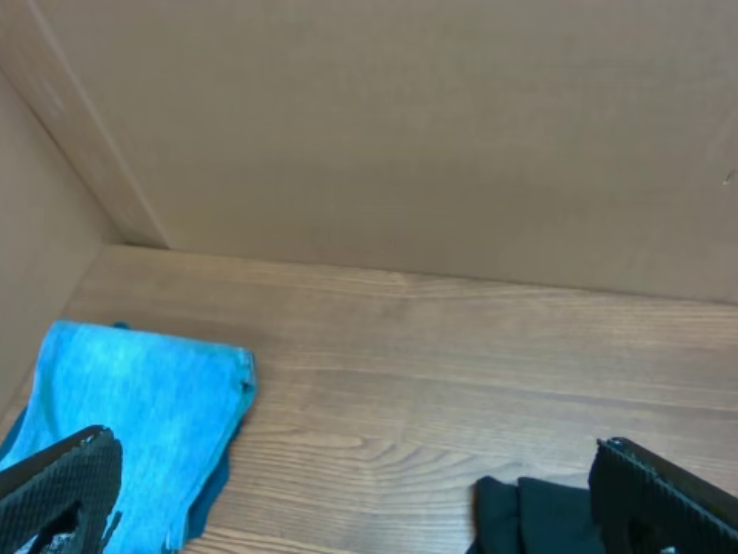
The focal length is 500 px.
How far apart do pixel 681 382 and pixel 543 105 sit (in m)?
0.399

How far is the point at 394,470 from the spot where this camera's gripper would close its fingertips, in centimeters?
52.4

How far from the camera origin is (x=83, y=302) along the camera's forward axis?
2.435 feet

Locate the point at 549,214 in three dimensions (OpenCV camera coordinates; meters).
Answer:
(0.218, -0.075, 0.608)

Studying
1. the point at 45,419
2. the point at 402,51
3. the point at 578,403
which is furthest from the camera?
the point at 578,403

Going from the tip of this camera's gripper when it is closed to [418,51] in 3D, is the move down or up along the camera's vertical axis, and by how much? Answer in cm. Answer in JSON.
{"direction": "up", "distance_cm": 24.2}

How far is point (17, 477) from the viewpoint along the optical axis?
69 millimetres

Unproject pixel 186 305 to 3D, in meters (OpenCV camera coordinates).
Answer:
(-0.268, 0.042, 0.730)

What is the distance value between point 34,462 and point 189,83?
52.8 cm

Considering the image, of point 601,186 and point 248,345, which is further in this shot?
point 248,345

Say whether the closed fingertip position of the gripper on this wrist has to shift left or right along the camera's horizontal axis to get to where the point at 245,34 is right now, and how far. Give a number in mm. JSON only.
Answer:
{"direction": "left", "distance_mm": 115}

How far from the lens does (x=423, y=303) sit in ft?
2.342

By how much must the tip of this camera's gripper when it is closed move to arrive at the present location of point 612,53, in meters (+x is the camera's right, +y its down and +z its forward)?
(0.216, -0.230, 0.343)

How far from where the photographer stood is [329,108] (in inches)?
20.74

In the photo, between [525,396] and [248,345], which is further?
[248,345]

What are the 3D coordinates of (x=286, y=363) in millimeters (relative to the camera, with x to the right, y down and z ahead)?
(-110, 116, 667)

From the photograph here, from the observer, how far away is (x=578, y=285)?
2.336ft

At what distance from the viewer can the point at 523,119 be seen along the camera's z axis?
1.656ft

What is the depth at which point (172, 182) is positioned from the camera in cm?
65.9

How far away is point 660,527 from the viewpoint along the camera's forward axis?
77 millimetres

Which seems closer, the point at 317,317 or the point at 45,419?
the point at 45,419

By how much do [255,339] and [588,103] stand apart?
1.618 feet

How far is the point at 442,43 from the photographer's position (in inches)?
17.85

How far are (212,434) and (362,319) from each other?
0.258 m

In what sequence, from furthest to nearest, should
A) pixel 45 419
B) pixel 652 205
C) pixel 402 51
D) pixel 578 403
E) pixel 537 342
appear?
1. pixel 537 342
2. pixel 578 403
3. pixel 652 205
4. pixel 45 419
5. pixel 402 51

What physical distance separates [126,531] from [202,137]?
0.430m

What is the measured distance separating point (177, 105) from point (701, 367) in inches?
28.11
